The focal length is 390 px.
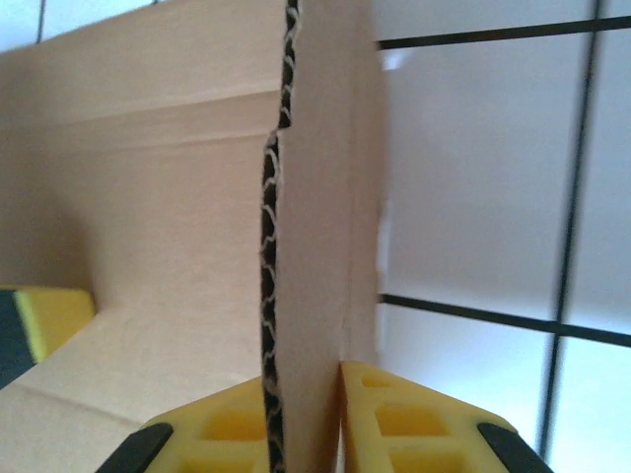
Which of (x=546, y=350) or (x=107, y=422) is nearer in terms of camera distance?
(x=546, y=350)

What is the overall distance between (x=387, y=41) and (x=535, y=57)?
54mm

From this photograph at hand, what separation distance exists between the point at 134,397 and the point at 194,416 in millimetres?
163

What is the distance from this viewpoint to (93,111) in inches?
8.80

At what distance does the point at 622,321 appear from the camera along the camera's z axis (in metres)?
0.120

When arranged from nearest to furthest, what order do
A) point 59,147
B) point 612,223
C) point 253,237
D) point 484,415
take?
point 484,415
point 612,223
point 253,237
point 59,147

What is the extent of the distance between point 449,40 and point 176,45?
0.445 feet

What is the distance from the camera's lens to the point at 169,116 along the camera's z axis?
20.0 centimetres

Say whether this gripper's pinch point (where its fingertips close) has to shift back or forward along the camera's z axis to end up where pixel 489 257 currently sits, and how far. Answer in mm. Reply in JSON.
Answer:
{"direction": "forward", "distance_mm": 44}

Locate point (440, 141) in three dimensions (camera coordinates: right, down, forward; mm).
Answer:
(47, -37, 145)

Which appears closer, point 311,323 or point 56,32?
point 311,323

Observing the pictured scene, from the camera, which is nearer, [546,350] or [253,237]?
[546,350]

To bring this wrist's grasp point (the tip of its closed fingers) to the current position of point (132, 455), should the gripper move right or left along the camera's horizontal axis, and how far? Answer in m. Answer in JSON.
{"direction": "left", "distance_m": 0.029}

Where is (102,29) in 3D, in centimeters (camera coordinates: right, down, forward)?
(-12.4, -12.3, 22.3)

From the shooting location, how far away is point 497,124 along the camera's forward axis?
137 millimetres

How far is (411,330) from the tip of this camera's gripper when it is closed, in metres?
0.063

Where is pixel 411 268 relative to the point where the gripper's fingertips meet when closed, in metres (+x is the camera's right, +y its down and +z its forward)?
(0.034, -0.024, 0.054)

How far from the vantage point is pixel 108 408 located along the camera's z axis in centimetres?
20.9

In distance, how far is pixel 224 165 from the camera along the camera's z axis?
0.604 feet

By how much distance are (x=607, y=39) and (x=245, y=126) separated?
0.457 feet

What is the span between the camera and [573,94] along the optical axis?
128 millimetres

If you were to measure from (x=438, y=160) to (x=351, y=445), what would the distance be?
0.112m

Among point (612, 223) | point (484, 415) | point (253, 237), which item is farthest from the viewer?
point (253, 237)

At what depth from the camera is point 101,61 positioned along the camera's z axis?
0.223 metres

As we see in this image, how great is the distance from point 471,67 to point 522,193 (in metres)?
0.050

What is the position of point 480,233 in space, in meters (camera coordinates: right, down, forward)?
(0.059, -0.003, 0.138)

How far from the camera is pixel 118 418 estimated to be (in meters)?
0.206
